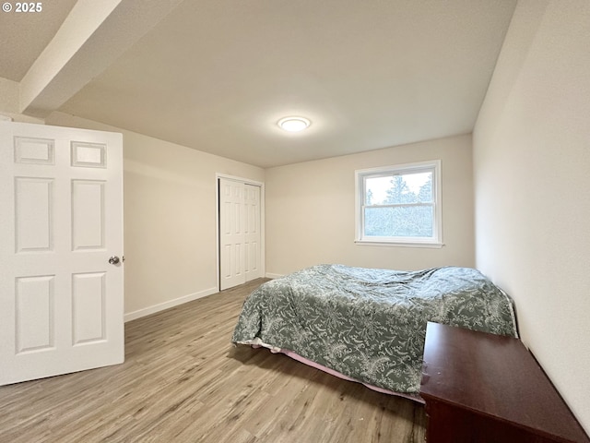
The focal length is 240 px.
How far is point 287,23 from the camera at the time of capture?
4.66 feet

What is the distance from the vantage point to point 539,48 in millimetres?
1031

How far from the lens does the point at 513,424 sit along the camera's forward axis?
74 centimetres

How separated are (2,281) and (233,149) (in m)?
2.84

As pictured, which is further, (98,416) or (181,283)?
(181,283)

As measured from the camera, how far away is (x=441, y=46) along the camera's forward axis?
5.30ft

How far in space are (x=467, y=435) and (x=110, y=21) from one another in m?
2.24

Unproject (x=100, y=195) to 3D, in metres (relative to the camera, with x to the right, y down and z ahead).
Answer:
(-1.68, -0.23, 2.09)

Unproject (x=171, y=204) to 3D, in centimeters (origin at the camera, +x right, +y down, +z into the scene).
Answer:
(-181, -25, 353)

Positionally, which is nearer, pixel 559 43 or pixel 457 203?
pixel 559 43

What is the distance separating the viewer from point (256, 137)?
3.28 m

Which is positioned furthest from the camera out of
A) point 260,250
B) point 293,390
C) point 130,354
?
point 260,250

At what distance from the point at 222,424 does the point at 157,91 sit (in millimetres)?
2588

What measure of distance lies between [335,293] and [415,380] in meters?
0.76

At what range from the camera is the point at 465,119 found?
2.78 metres

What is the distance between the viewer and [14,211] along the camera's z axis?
184cm

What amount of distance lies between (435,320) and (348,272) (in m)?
1.27

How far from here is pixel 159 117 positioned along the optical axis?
8.73 feet

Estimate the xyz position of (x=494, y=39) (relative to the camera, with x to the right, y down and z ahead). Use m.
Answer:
(1.27, -1.16, 1.54)

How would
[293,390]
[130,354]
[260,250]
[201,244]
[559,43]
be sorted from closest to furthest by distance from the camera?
[559,43], [293,390], [130,354], [201,244], [260,250]

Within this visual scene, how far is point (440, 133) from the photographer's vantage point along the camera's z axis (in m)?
3.22

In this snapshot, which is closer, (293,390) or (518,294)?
(518,294)

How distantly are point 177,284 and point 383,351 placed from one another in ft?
9.96
